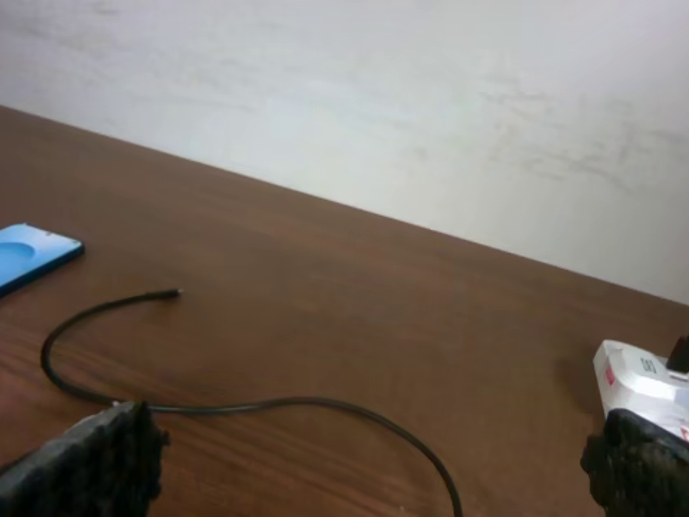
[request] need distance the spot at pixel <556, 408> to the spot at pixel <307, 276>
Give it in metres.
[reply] My estimate is 0.257 m.
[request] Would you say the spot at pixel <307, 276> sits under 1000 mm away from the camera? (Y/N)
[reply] Y
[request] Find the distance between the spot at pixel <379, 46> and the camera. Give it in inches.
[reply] 21.6 in.
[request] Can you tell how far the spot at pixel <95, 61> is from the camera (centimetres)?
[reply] The depth is 67.3 cm.
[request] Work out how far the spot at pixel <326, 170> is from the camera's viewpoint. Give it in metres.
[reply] It's about 0.638 m away.
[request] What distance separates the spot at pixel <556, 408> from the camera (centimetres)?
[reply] Roughly 36.1 cm from the viewpoint.
